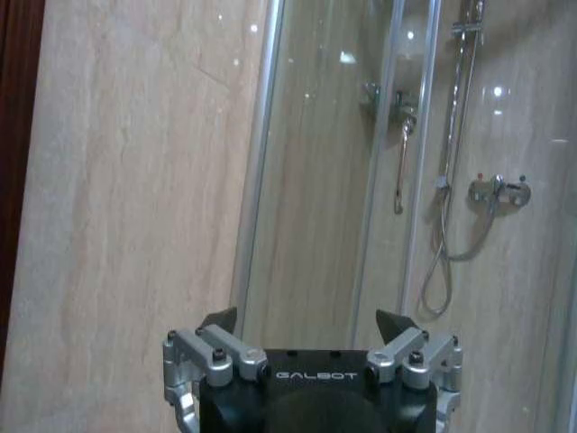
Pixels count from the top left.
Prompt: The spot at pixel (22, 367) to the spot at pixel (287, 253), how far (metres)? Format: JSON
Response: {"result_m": 0.556}

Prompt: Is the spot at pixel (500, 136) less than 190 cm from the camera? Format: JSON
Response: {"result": true}

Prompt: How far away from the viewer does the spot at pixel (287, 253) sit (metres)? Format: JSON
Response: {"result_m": 0.804}

